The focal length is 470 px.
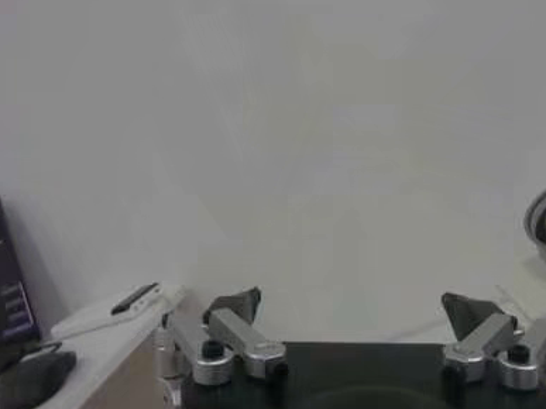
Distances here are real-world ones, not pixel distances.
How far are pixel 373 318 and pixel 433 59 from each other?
406mm

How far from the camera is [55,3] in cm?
77.6

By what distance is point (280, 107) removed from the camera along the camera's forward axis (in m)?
0.713

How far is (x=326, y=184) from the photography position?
2.344 feet

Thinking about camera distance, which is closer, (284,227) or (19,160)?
(284,227)

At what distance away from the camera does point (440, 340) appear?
66.8 centimetres

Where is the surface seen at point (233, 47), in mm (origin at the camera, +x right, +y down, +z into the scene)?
(-58, -240, 716)

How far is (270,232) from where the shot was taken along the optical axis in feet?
2.457

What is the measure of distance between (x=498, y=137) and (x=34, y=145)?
2.442 ft

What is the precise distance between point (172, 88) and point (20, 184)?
31.9cm

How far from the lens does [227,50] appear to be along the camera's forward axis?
0.718 metres

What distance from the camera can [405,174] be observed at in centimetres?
68.4

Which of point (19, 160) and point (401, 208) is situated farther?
point (19, 160)

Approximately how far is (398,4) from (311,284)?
443mm

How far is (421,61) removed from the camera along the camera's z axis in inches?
25.64

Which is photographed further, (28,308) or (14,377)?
(28,308)

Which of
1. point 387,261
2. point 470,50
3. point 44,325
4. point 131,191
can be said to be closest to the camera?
point 470,50

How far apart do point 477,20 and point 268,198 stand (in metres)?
0.405

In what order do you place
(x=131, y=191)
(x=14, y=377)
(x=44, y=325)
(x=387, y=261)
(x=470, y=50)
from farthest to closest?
(x=44, y=325) → (x=131, y=191) → (x=387, y=261) → (x=470, y=50) → (x=14, y=377)

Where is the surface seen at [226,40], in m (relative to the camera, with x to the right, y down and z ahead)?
(-0.069, -0.250, 0.716)

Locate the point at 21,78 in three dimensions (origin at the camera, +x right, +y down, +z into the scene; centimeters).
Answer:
(-40.7, -20.7, 80.9)

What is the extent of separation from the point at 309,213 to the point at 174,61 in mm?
317

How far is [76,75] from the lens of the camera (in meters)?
0.785
